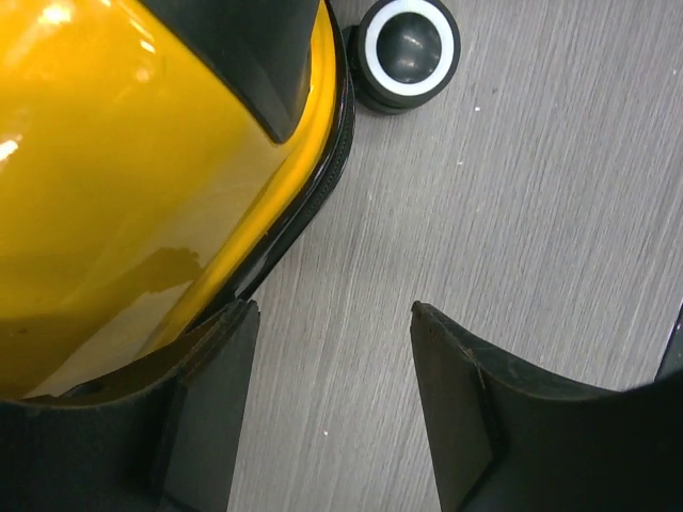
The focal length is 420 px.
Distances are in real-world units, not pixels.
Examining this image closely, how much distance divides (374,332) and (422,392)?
5.83 inches

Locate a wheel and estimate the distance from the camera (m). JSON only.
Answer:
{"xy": [407, 48], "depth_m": 0.204}

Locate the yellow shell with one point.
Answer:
(128, 160)

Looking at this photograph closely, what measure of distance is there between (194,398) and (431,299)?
0.211 metres

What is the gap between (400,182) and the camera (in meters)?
0.265

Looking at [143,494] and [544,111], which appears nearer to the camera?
[143,494]

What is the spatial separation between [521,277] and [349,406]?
145mm

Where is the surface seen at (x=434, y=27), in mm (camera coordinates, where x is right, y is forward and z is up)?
(45, 202, 113)

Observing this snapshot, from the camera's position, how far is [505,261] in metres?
0.274

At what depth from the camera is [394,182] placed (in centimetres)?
26.5

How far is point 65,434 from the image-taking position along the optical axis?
4.8 centimetres

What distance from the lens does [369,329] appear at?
28.0cm

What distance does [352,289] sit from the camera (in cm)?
27.5

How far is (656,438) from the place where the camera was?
0.041 metres

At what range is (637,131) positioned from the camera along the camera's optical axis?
0.263m

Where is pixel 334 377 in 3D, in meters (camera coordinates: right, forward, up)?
(-0.005, 0.284, -0.081)

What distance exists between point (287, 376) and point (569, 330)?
7.63 inches

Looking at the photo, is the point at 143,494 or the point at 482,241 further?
the point at 482,241
